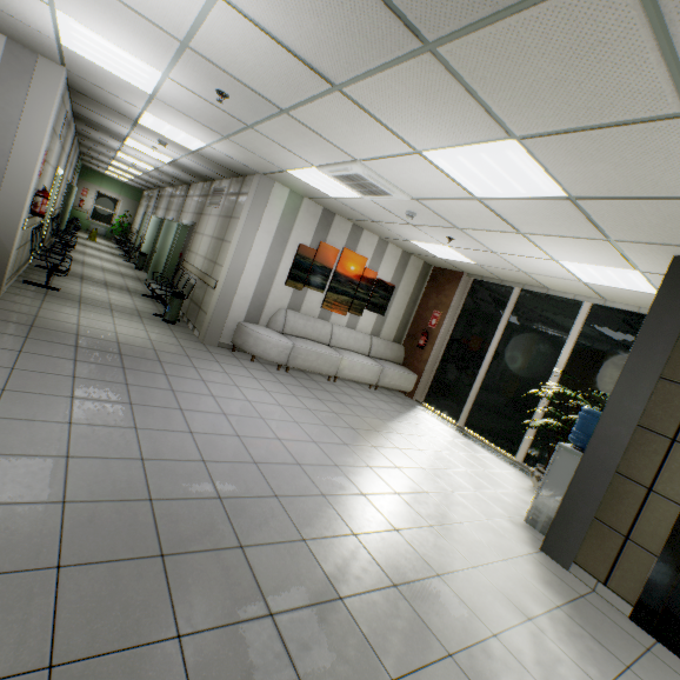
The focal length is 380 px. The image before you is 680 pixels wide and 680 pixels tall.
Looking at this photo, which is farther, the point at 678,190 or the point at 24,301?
the point at 24,301

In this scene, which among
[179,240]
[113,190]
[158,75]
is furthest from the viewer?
[113,190]

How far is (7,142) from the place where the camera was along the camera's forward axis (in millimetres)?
4783

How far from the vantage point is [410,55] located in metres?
2.28

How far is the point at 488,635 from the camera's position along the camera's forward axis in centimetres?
261

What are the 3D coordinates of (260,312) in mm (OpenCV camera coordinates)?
(-1596, -564, 7485)

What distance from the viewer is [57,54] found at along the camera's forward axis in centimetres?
443

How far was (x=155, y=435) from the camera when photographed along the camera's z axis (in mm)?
3389

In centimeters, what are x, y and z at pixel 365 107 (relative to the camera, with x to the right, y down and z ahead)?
(21, -193, 306)

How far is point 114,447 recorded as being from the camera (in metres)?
3.00

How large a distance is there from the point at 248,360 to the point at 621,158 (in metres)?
6.03

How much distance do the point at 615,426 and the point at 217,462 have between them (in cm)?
386

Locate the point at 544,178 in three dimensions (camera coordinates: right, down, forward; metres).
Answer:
(1.72, -1.37, 3.16)

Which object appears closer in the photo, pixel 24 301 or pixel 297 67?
pixel 297 67

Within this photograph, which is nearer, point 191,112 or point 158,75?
point 158,75

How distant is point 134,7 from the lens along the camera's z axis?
9.21ft

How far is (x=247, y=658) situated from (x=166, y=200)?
15.3 meters

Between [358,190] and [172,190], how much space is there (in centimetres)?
1110

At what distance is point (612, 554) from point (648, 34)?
4.11 meters

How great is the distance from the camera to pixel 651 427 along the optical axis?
12.0 ft

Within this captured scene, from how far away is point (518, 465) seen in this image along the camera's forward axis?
7.08 m

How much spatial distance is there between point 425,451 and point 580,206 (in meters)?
3.87

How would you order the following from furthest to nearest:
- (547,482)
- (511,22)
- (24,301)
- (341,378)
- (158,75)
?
(341,378)
(24,301)
(547,482)
(158,75)
(511,22)
